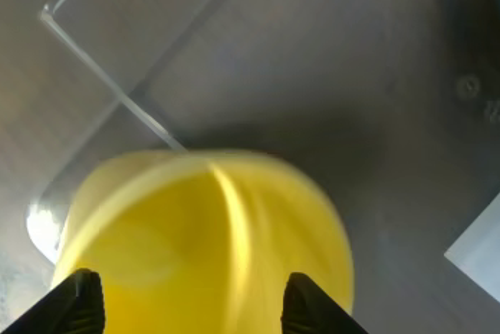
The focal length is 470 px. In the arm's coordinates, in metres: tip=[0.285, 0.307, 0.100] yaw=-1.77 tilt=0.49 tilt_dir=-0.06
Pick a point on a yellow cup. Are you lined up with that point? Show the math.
Yellow cup: pixel (196, 226)
Going straight down, the gripper lands at: (204, 239)
Error right in the picture ≈ -0.003 m
Error up in the picture ≈ 0.005 m
Picture right, in the arm's axes = (cos(yaw), sin(yaw)) = (cos(-1.77), sin(-1.77)) = (-0.198, -0.980)
Picture up, in the arm's axes = (-sin(yaw), cos(yaw)) = (0.980, -0.198)
Move = error right × picture right + error up × picture up = -0.003 × (-0.198, -0.980) + 0.005 × (0.980, -0.198) = (0.005, 0.002) m
Target = tip + move = (0.285, 0.307) + (0.005, 0.002) = (0.290, 0.309) m
Distance to move = √(0.005² + 0.002²) = 0.005 m
Lined up (within 0.02 m)? 0.005 < 0.02, so yes
